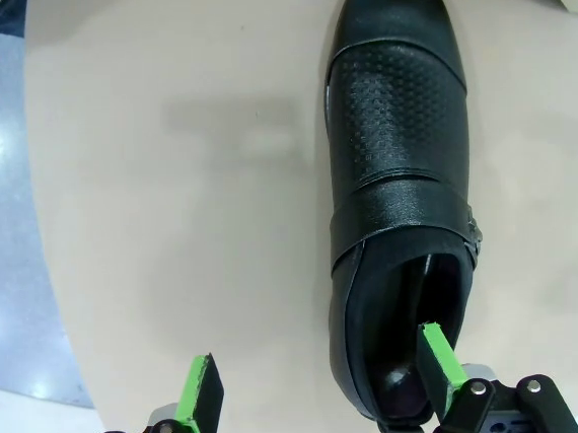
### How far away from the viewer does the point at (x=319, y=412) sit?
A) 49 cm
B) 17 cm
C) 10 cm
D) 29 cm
D

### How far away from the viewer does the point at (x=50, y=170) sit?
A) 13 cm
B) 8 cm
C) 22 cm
C

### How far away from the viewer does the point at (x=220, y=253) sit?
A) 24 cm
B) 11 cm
A

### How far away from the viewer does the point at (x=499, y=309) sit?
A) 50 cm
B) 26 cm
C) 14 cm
B

